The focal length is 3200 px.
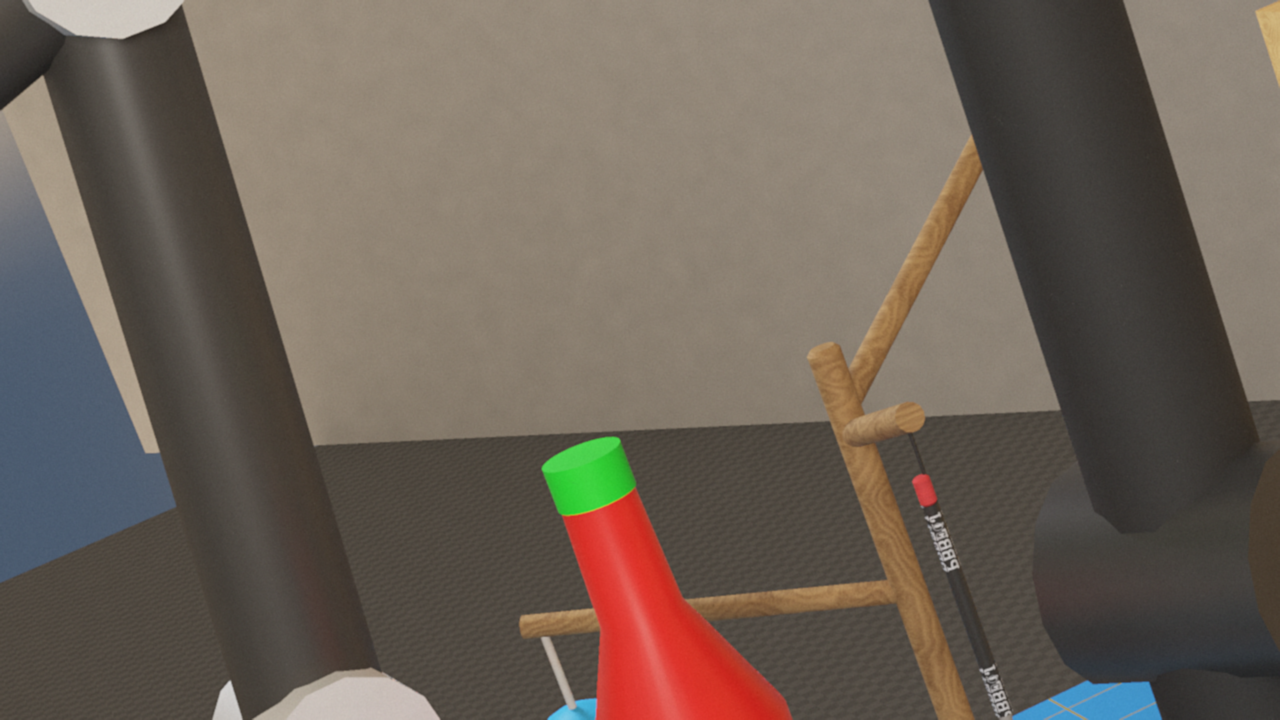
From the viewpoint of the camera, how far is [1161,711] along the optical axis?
1.20 m

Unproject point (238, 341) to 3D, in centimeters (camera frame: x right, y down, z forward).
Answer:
(-15.5, -0.7, 123.5)

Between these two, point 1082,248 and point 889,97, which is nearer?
point 1082,248

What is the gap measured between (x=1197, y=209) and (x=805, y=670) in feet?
2.70

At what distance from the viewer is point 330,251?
560.0cm

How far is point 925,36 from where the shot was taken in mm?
4342

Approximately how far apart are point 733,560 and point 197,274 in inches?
123.71

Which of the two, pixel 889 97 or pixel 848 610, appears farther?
pixel 889 97

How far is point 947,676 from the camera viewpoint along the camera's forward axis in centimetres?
138.9

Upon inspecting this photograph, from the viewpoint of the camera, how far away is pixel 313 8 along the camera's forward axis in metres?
5.33

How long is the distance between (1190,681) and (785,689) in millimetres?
2633

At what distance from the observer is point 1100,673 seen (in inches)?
47.19

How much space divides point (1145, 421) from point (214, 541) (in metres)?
0.37

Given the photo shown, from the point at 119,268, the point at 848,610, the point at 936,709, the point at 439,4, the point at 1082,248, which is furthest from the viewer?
the point at 439,4

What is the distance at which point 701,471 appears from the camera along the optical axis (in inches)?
189.51

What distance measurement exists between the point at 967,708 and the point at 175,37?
1.498 feet

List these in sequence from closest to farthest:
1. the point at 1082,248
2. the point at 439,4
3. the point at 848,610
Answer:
the point at 1082,248, the point at 848,610, the point at 439,4

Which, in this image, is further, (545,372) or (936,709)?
(545,372)

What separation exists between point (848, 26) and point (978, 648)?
125.75 inches

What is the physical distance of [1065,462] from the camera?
4.23 meters

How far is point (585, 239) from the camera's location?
16.623 ft

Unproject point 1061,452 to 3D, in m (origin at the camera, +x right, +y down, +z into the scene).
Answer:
(0.563, 0.124, 4.277)

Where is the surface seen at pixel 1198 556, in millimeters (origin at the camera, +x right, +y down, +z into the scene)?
(199, 70, 1141)
